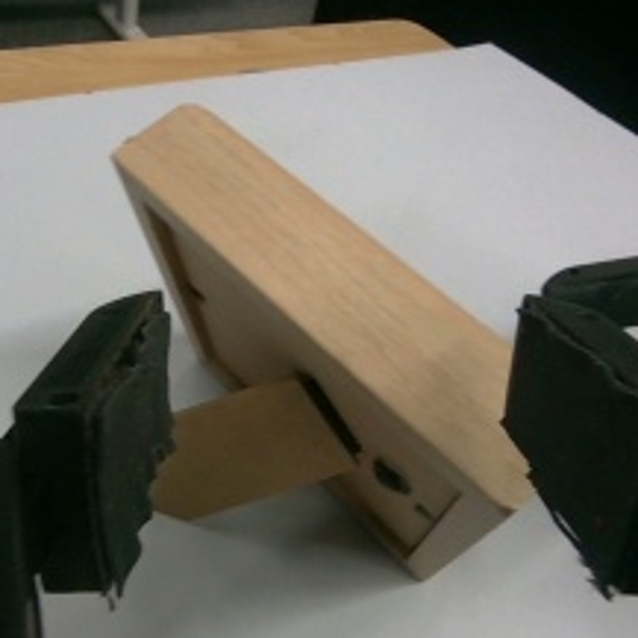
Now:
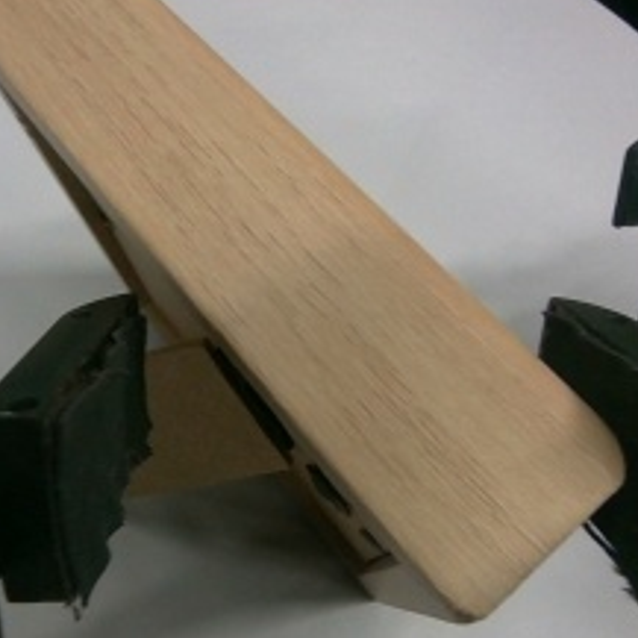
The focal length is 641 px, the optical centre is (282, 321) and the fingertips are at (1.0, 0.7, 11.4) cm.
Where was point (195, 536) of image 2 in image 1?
[262, 541]
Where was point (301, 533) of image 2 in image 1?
[354, 536]
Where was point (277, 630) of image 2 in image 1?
[332, 611]
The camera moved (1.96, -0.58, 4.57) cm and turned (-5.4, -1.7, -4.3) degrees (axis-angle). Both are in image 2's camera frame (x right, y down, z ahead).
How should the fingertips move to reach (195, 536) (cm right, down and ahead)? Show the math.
Match in image 1: (262, 541)
Lens distortion: small
Without the rotation = (262, 541) rotated by (5.4, 1.7, 4.3) degrees = (268, 474)
Shift in x = 268 - 195 = 73 px
Pixels from centre = 268 - 282 = -14 px
Depth = (focal length * move right - pixels from centre * move ahead) / shift = (641 * 1.96 - (-14) * 4.57) / 73 = (1256.36 - (-63.98)) / 73 = 1320.34 / 73 = 18.1 cm
Right of the camera = (x - centre x) * depth / focal length = (195 - 282) * 18.1 / 641 = -2.5 cm
Down from the camera = (y - centre y) * depth / focal length = (536 - 321) * 18.1 / 641 = 6.1 cm
From the fingertips = (right, down, depth) - fingertips = (-2.5, 6.1, 18.1) - (1.0, 0.7, 11.4) = (-3.5, 5.4, 6.7) cm
Would closing now pinch that exact spot? no
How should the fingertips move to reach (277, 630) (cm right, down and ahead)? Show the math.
Match in image 1: (332, 611)
Lens distortion: small
Without the rotation = (332, 611) rotated by (5.4, 1.7, 4.3) degrees = (330, 545)
Shift in y = 545 - 630 = -85 px
Pixels from centre = 545 - 321 = 224 px
Depth = (focal length * move down - pixels from centre * move ahead) / shift = (641 * (-0.58) - 224 * 4.57) / (-85) = (-371.78 - 1023.68) / (-85) = -1395.46 / (-85) = 16.4 cm
Right of the camera = (x - centre x) * depth / focal length = (277 - 282) * 16.4 / 641 = -0.1 cm
Down from the camera = (y - centre y) * depth / focal length = (630 - 321) * 16.4 / 641 = 7.9 cm
From the fingertips = (right, down, depth) - fingertips = (-0.1, 7.9, 16.4) - (1.0, 0.7, 11.4) = (-1.1, 7.2, 5.0) cm
Would closing now pinch that exact spot? no
